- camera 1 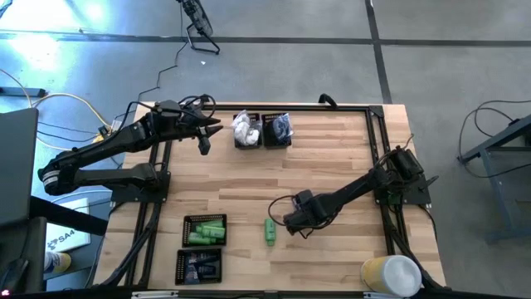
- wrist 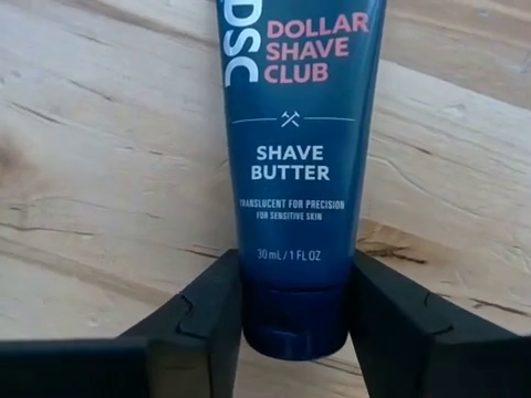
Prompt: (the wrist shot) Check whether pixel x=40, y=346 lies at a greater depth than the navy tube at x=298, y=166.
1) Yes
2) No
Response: 2

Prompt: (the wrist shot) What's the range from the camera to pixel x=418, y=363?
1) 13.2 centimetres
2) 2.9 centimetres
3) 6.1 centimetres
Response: 3

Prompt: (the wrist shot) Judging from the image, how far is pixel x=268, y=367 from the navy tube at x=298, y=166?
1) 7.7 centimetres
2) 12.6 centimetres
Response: 1

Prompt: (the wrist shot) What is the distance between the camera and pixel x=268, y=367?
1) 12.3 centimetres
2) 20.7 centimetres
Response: 1

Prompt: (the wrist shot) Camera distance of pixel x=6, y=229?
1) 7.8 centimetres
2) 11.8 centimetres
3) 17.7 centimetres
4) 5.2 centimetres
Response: 2

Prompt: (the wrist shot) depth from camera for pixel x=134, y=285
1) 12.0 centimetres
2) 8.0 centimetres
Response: 1

